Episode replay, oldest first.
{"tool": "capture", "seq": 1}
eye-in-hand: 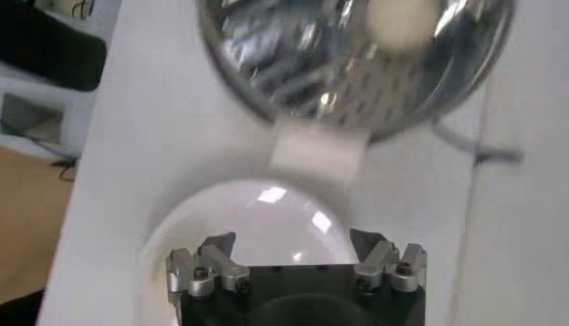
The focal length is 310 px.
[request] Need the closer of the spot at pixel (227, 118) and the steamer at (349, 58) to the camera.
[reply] The steamer at (349, 58).
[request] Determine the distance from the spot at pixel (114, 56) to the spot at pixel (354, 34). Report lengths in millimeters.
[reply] 341 mm.
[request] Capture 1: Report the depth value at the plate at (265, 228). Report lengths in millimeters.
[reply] 452 mm.
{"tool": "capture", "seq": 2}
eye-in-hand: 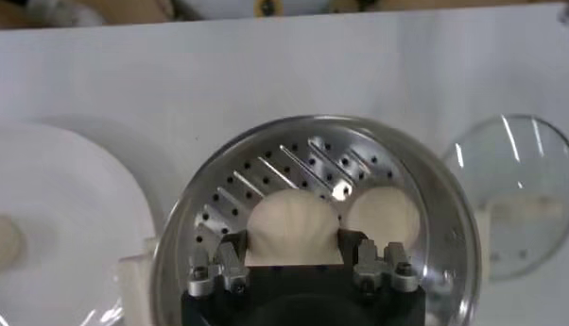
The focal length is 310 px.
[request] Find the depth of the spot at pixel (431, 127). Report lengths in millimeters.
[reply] 495 mm.
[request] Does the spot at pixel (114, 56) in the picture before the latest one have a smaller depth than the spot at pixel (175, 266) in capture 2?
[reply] No.
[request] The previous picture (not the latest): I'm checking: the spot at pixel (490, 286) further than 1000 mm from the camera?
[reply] No.
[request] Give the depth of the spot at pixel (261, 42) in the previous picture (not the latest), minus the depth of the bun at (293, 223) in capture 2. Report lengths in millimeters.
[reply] 99 mm.
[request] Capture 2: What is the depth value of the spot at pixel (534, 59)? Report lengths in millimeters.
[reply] 500 mm.
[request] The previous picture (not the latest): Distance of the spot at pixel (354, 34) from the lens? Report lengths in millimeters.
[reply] 335 mm.
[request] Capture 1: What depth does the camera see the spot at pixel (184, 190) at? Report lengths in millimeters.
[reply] 449 mm.
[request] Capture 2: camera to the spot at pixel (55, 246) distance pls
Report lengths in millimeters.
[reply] 440 mm.
